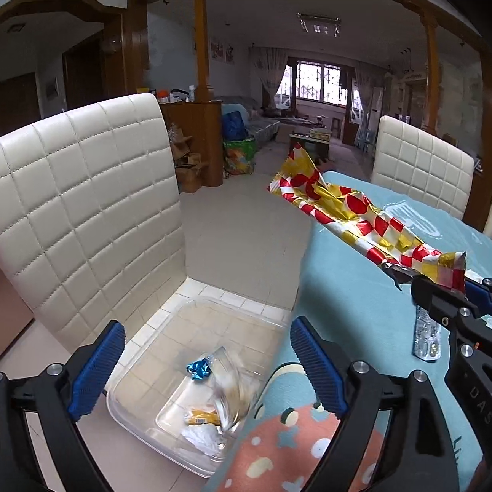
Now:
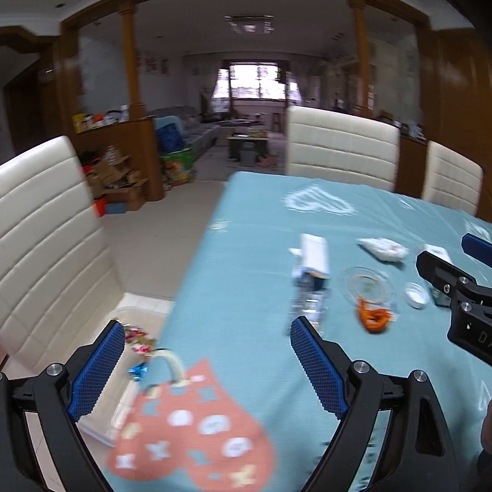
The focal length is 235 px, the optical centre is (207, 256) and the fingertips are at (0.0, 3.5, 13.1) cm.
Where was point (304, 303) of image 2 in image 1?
[426, 325]
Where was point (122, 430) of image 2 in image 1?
[246, 466]
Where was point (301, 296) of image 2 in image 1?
[421, 317]
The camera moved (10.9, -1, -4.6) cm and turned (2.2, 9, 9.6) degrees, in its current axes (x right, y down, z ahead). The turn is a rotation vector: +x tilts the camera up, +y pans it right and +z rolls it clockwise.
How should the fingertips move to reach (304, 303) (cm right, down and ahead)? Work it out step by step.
Same point in image 1: (426, 325)
Lens distortion: too large to triangulate
Depth ~ 23.6 cm
Right of the camera ~ 10.5 cm
Down from the camera ~ 5.0 cm
Offset = (right, down, depth) - fingertips = (10.5, 5.0, 23.6) - (0.0, 3.5, 13.1) = (10.5, 1.5, 10.5) cm
Would closing now pinch that exact spot? no
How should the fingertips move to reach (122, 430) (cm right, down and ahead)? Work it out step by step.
Same point in image 1: (246, 466)
Lens distortion: too large to triangulate
Depth ~ 15.7 cm
Right of the camera ~ -7.6 cm
Down from the camera ~ 15.6 cm
Offset = (right, down, depth) - fingertips = (-7.6, 15.6, 15.7) - (0.0, 3.5, 13.1) = (-7.6, 12.1, 2.6) cm
Would closing now pinch that exact spot? no
